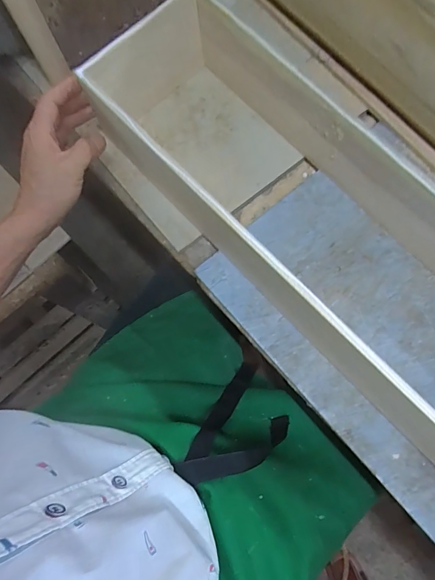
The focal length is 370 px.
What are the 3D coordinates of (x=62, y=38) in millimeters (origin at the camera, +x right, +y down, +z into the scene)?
(-178, -285, 496)

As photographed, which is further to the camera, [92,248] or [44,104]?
[92,248]

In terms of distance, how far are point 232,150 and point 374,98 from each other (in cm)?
18.0

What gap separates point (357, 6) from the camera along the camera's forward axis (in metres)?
0.42

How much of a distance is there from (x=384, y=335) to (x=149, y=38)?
1.317 ft

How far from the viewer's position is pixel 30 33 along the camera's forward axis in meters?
0.48

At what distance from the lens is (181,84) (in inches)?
19.93

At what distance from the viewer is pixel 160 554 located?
0.811 feet

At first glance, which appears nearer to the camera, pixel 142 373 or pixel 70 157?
pixel 70 157

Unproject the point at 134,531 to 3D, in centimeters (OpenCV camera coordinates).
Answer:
(-5.9, 17.7, 25.0)

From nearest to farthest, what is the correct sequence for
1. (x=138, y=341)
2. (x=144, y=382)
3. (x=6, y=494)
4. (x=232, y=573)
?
(x=6, y=494) < (x=232, y=573) < (x=144, y=382) < (x=138, y=341)

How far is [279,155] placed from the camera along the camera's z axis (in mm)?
463

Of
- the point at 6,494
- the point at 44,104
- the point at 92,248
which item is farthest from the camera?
the point at 92,248

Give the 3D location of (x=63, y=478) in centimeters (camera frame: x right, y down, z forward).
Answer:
(-10.8, 13.7, 25.4)

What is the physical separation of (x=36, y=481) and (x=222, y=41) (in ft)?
1.56

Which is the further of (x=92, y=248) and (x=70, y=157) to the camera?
(x=92, y=248)

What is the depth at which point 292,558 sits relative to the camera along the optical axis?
366 mm

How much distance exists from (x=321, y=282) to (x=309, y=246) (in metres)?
0.04

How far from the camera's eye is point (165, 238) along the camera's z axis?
45.3cm

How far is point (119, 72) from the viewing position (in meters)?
0.44

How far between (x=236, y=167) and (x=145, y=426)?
0.32 metres

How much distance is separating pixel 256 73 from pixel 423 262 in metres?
0.28

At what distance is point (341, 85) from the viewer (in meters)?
0.49
